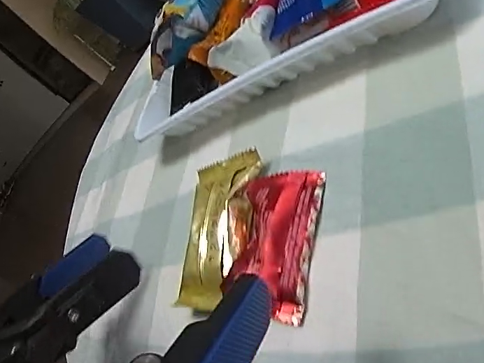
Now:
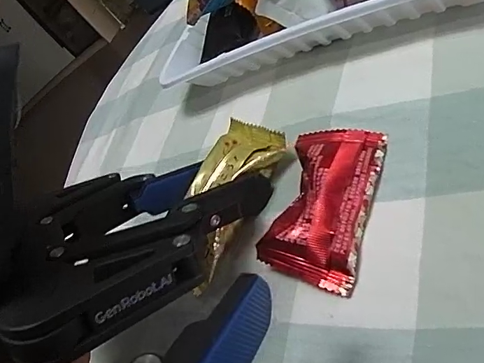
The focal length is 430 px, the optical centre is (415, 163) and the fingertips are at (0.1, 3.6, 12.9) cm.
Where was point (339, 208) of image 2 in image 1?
[284, 246]
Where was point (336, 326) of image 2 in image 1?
[293, 353]
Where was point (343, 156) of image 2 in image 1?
[286, 198]
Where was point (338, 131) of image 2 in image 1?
[282, 174]
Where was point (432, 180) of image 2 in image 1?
[366, 212]
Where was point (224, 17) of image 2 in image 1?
[185, 69]
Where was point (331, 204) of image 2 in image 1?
[277, 244]
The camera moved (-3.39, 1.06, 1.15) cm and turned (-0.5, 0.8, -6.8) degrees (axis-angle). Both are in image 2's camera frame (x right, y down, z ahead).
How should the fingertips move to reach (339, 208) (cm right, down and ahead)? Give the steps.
Same point in image 1: (284, 246)
Lens distortion: too large to triangulate
Depth by eye ≈ 17.2 cm
Right of the camera = (x - centre x) * depth / focal length = (339 - 415) * 17.2 / 430 = -3.0 cm
Down from the camera = (y - centre y) * depth / focal length = (208 - 163) * 17.2 / 430 = 1.8 cm
From the fingertips = (right, down, depth) - fingertips = (-3.0, 1.8, 17.2) - (0.1, 3.6, 12.9) = (-3.1, -1.8, 4.3) cm
Would closing now pinch that exact spot? no
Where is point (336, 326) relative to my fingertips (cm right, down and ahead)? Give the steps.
Same point in image 1: (293, 353)
Lens distortion: too large to triangulate
Depth by eye ≈ 15.5 cm
Right of the camera ≈ -3.0 cm
Down from the camera ≈ 6.3 cm
From the fingertips = (right, down, depth) - fingertips = (-3.0, 6.3, 15.5) - (0.1, 3.6, 12.9) = (-3.1, 2.7, 2.6) cm
Would closing now pinch that exact spot? no
